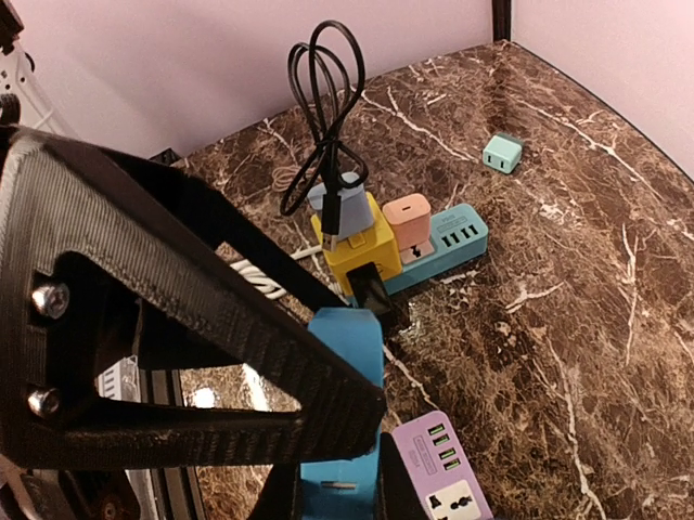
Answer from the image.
distance camera the yellow cube adapter seen at column 352, row 245
(Unit: centimeters) Roughly is fine. Leave out the unit.
30
Please report the distance between the lens and the small green charger seen at column 502, row 153. (Unit: centimeters) Roughly is fine. Leave out the unit.
41
Is the gap between the camera and the teal power strip seen at column 450, row 245 smaller than 20 cm? (yes/no)
no
Please tell me the depth of point column 441, row 135 as seen from the camera. (Unit: centimeters) Roughly is fine. Leave out the unit.
48
Which is farther away in this picture, point column 280, row 490 or the pink charger seen at column 411, row 222?
pink charger seen at column 411, row 222
What is the depth value of point column 461, row 400, in centimeters? Roughly is fine. Leave out the unit.
30
So how far away from us is point column 106, row 92 in this picture, in centimeters? Roughly is fine. Leave out the unit.
52
